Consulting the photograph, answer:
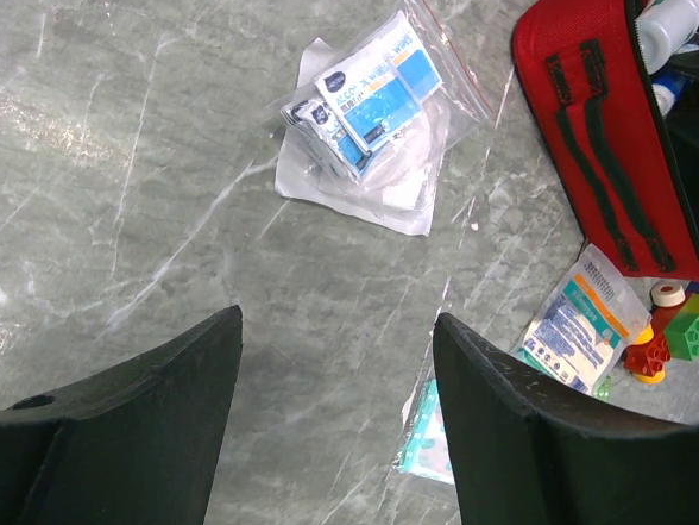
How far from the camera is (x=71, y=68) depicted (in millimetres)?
217

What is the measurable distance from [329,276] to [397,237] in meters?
0.06

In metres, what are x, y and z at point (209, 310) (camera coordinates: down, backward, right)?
(0.026, -0.253, -0.076)

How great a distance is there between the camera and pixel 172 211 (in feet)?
0.79

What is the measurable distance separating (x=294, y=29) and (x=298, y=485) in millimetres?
272

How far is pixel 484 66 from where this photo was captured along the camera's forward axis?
1.121 ft

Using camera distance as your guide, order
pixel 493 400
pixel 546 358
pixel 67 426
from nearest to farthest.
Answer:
pixel 67 426, pixel 493 400, pixel 546 358

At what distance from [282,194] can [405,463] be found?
0.20m

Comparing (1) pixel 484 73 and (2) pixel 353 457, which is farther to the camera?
(1) pixel 484 73

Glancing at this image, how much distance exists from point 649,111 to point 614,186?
60 millimetres

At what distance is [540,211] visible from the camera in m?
0.38

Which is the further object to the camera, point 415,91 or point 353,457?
point 353,457

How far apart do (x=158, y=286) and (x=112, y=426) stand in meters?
0.18

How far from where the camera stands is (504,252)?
1.182ft

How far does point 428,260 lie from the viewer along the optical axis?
324 mm

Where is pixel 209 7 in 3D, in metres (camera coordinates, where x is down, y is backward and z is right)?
(-0.134, -0.245, -0.074)

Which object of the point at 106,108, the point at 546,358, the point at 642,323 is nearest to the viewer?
the point at 106,108

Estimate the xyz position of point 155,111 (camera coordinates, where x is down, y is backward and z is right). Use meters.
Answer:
(-0.076, -0.235, -0.098)

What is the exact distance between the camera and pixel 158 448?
0.289ft

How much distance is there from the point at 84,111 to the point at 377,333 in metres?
0.20

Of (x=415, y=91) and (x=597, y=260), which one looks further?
(x=597, y=260)

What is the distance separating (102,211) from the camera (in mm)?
226

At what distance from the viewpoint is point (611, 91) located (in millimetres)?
303
